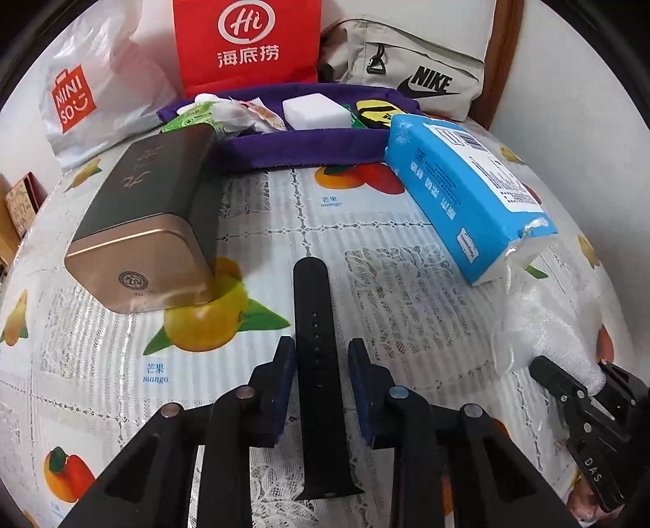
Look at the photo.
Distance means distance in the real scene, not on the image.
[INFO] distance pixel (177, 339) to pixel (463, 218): 195 mm
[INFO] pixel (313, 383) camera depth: 114 mm
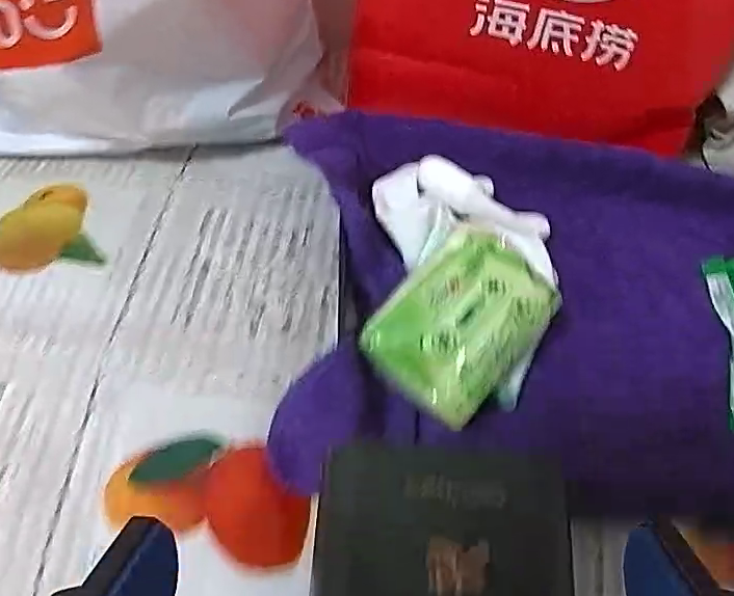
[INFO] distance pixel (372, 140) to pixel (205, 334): 139 mm
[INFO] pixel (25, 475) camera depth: 230 mm
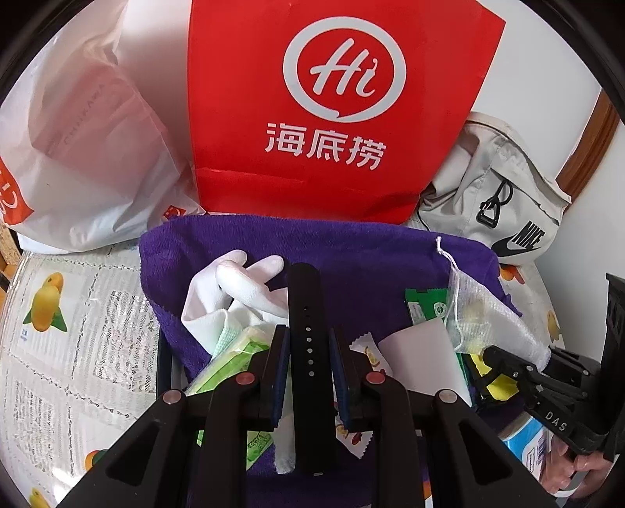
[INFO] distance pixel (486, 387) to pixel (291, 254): 218 mm
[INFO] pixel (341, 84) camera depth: 128 mm
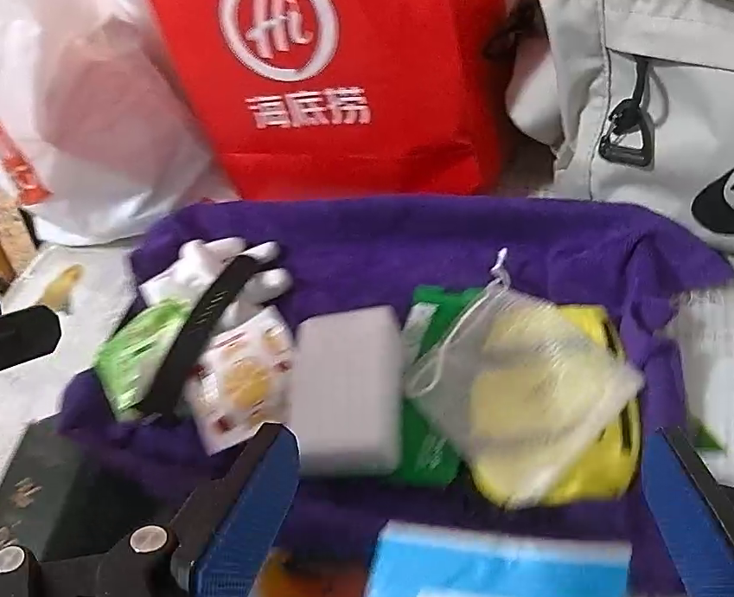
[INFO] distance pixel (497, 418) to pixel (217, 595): 176 mm
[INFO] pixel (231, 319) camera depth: 314 mm
